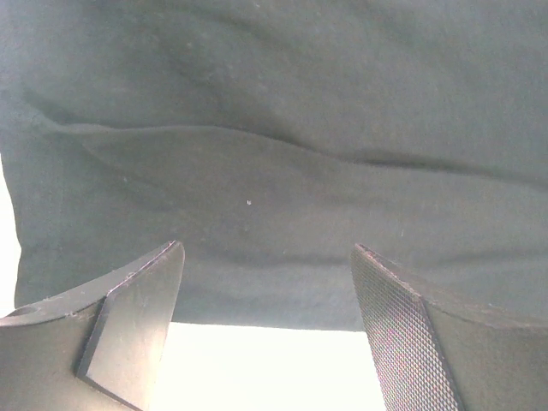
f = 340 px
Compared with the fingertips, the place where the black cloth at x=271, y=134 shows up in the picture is higher.
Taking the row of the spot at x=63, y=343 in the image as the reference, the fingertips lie above it.
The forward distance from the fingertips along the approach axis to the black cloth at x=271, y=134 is 3.1 in.
